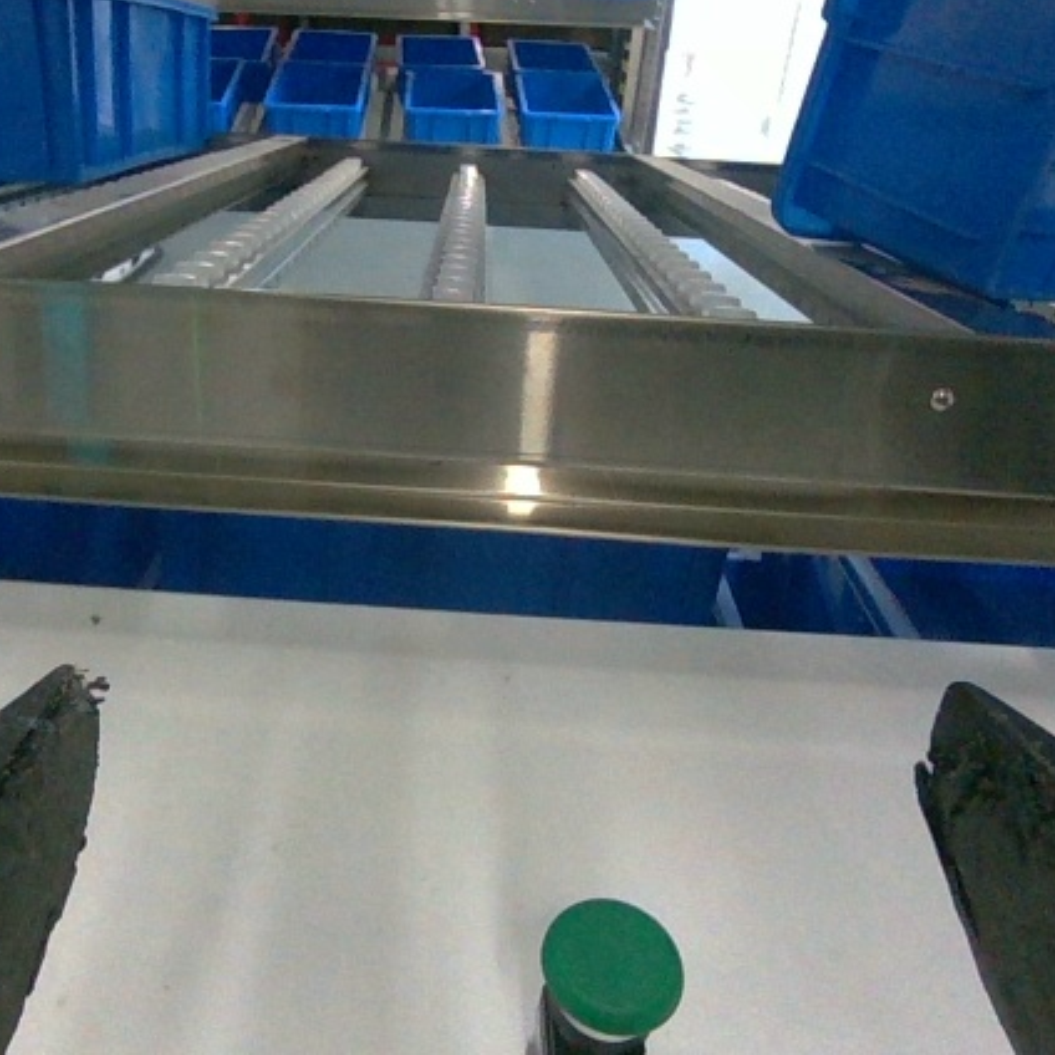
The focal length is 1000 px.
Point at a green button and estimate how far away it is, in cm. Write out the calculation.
Location: (613, 971)
Opposite edges: (541, 976), (683, 976)
Span in pixels = 683 - 541 = 142 px
Actual span ~ 3.8 cm
Depth = focal length * actual span / span in pixels = 1000 * 3.8 / 142 = 26.8 cm
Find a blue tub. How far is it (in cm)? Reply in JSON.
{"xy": [1023, 63], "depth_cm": 46.7}
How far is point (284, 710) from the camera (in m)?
0.447
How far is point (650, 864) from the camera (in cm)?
38.0
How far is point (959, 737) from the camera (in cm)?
9.5
